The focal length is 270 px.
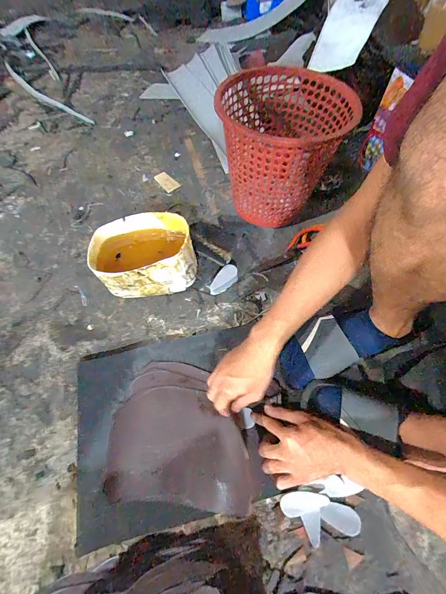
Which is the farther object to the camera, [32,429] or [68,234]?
[68,234]

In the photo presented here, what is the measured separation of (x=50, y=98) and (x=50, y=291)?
86.5 cm

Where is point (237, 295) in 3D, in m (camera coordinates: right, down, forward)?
(0.031, -0.003, 0.582)

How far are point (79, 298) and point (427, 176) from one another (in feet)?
2.080

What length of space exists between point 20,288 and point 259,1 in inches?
54.37

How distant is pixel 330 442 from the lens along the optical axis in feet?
1.217

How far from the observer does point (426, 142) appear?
0.159 meters

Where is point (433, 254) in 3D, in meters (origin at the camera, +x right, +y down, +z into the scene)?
(0.174, -0.035, 0.222)

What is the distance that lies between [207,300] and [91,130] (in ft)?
2.623

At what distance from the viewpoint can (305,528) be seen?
15.74 inches

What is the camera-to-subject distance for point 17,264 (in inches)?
26.04

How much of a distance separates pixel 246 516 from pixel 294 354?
0.259 metres

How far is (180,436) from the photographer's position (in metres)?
0.455

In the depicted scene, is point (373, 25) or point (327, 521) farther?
point (373, 25)

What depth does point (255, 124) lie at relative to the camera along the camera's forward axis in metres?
0.610

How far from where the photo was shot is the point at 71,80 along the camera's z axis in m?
1.176

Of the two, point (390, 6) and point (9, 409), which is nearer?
point (9, 409)

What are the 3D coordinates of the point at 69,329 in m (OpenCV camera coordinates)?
(-0.325, 0.070, 0.569)

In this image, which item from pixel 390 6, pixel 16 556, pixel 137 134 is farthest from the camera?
pixel 137 134

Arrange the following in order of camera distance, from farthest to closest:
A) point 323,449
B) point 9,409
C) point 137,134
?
1. point 137,134
2. point 9,409
3. point 323,449

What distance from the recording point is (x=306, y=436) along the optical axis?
1.240ft

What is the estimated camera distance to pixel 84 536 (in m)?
0.412

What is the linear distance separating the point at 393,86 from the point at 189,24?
128.1 cm
